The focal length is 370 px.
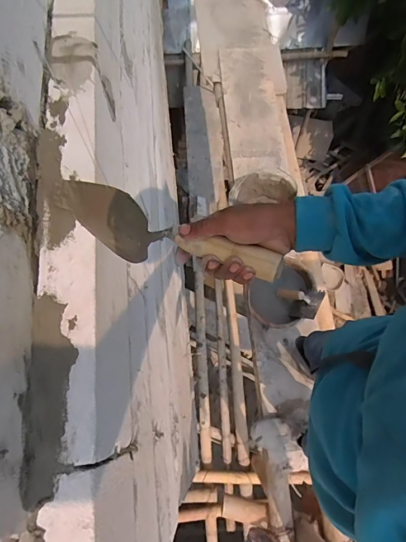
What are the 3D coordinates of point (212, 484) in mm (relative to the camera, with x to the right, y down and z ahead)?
(67, 1451, 2556)

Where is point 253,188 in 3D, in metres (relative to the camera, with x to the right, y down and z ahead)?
(0.188, -0.307, 1.404)

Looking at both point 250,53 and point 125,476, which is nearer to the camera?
point 125,476

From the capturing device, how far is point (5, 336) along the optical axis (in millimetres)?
395

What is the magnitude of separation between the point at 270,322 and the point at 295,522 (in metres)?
0.63

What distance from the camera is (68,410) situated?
0.43 meters

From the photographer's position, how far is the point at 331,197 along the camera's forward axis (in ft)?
1.28

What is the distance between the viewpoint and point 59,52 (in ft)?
2.01

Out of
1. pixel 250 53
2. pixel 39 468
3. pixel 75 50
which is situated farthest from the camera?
pixel 250 53

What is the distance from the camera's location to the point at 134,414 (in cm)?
63.7

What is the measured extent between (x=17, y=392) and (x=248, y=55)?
5.837 ft

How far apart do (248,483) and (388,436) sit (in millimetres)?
2502

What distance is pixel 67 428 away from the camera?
42.1 cm

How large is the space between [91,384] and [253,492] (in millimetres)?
2411

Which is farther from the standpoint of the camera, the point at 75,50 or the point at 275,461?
the point at 275,461

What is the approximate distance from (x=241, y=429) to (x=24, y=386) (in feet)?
8.44

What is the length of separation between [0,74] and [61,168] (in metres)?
0.13

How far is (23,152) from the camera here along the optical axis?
1.648ft

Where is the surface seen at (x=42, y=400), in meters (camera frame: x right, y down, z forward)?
(-0.184, 0.148, 0.429)

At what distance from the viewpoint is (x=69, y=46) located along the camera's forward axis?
614 millimetres

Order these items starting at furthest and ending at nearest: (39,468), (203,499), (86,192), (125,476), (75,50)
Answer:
(203,499)
(75,50)
(125,476)
(86,192)
(39,468)

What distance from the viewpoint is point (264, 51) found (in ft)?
5.82

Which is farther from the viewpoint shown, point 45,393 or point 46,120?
point 46,120
